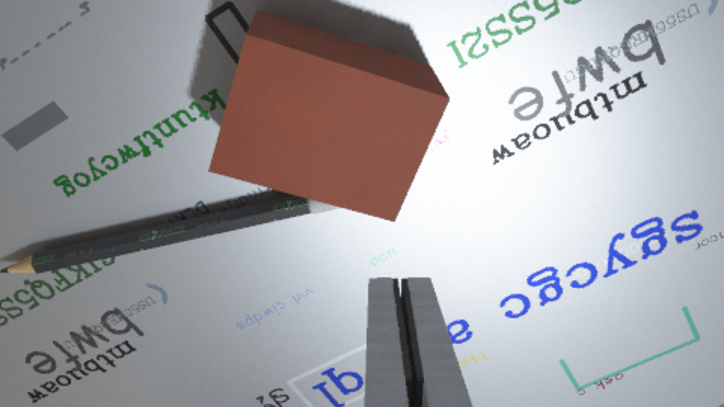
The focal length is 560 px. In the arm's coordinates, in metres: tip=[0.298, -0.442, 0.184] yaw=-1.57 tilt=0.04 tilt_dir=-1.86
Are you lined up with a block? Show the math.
Block: at (328, 118)
Going straight down, the gripper lands at: (364, 133)
Gap right in the image ≈ -0.012 m
Gap up in the image ≈ 0.006 m
Image right, in the arm's axes = (cos(yaw), sin(yaw)) = (cos(-1.57), sin(-1.57)) = (0.001, -1.000)
Image up, in the arm's axes = (-sin(yaw), cos(yaw)) = (1.000, 0.001)
Move = gap right · image right + gap up · image up = -0.012 · (0.001, -1.000) + 0.006 · (1.000, 0.001) = (0.006, 0.012) m
Goal = tip + move = (0.298, -0.442) + (0.006, 0.012) = (0.304, -0.430) m
Length of the move = √(0.006² + 0.012²) = 0.013 m
Lined up (within 0.02 m)? 0.013 < 0.02, so yes
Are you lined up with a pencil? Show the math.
Pencil: at (168, 234)
Going straight down, the gripper lands at: (364, 133)
Gap right in the image ≈ -0.077 m
Gap up in the image ≈ -0.053 m
Image right, in the arm's axes = (cos(yaw), sin(yaw)) = (cos(-1.57), sin(-1.57)) = (0.001, -1.000)
Image up, in the arm's axes = (-sin(yaw), cos(yaw)) = (1.000, 0.001)
Move = gap right · image right + gap up · image up = -0.077 · (0.001, -1.000) + (-0.053) · (1.000, 0.001) = (-0.053, 0.077) m
Goal = tip + move = (0.298, -0.442) + (-0.053, 0.077) = (0.245, -0.365) m
Length of the move = √((-0.053)² + 0.077²) = 0.093 m
Lined up (within 0.02 m)? 0.093 ≥ 0.02, so no
